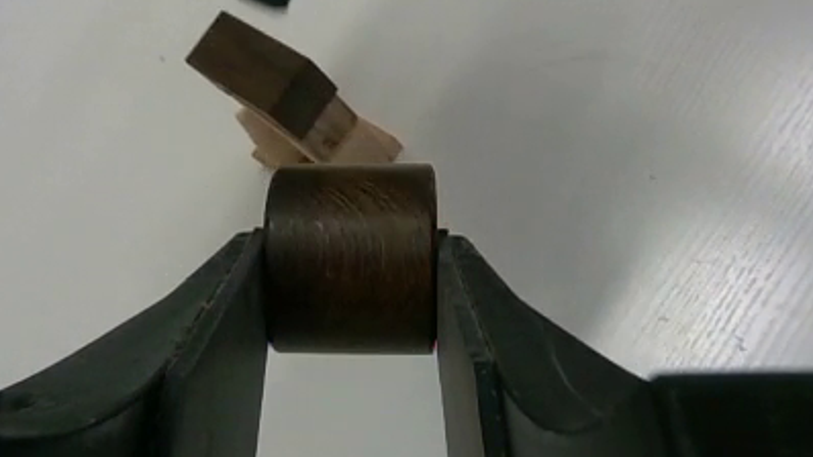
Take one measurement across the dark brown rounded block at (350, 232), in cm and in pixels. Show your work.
Actual size: about 3.4 cm
Endpoints: (350, 166), (350, 351)
Size in the image = 351 - 166 = 185 px
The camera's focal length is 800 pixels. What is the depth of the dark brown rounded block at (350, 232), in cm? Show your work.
Distance = focal length * actual size / size in the image = 800 * 3.4 / 185 = 14.7 cm
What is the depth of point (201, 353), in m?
0.091
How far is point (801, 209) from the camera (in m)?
0.337
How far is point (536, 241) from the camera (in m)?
0.376
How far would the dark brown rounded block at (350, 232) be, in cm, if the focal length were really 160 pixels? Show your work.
Distance = focal length * actual size / size in the image = 160 * 3.4 / 185 = 2.9 cm
